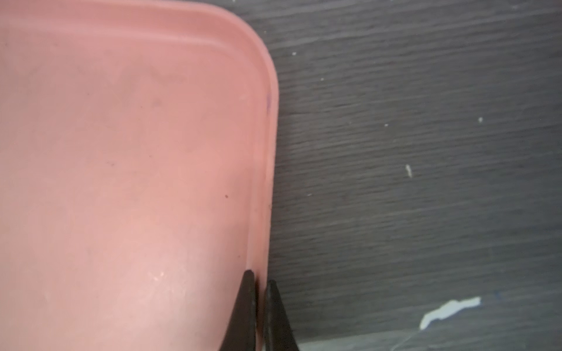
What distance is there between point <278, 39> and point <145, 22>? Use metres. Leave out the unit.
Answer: 0.060
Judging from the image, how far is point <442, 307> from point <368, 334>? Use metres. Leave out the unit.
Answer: 0.041
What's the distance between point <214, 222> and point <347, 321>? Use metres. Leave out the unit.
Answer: 0.084
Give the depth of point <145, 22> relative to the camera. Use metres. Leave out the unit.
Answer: 0.088
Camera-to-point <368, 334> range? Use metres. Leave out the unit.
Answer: 0.102
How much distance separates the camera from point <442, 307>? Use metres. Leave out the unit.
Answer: 0.102
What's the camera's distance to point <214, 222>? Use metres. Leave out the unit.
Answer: 0.099
